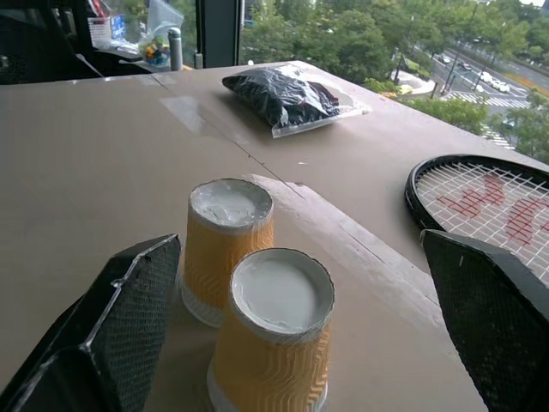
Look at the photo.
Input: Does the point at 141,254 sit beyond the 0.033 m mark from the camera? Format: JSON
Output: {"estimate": true}
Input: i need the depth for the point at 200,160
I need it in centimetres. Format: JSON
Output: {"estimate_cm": 40.0}
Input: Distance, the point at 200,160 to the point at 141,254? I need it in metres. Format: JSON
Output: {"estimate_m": 0.333}
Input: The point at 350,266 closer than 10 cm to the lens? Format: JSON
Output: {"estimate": false}
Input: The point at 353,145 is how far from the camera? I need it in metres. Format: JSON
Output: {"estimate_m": 0.463}
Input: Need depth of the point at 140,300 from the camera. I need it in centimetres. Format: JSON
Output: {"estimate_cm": 7.4}
